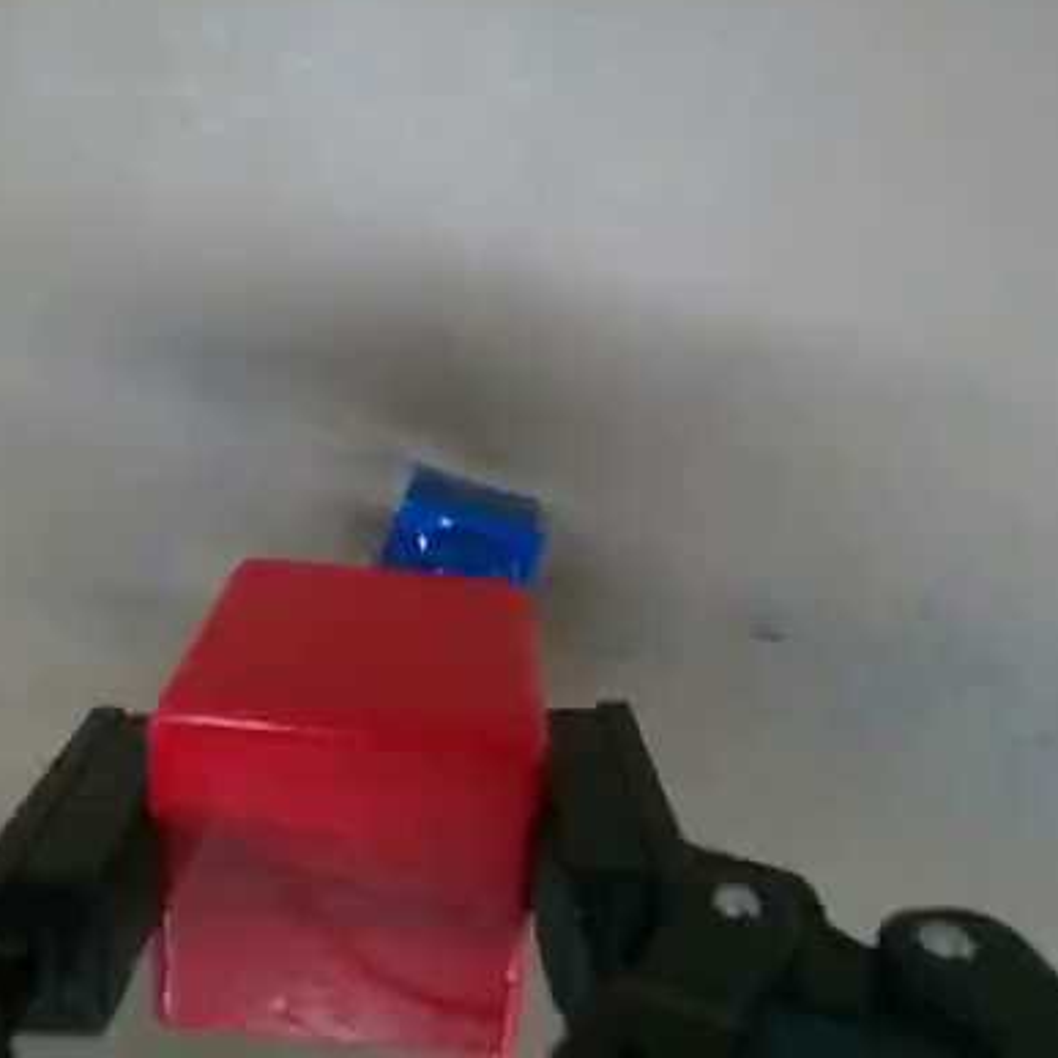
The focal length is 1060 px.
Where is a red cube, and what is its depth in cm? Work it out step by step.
Position in the image: (351, 731)
Edge pixels: (152, 787), (533, 819)
Apparent size = sqrt((533 - 152)**2 + (819 - 787)**2) = 382 px
Actual size ~ 4.3 cm
Depth = focal length * actual size / apparent size = 1060 * 4.3 / 382 = 11.9 cm
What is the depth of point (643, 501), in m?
0.253
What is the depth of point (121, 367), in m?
0.253
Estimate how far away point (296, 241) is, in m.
0.247
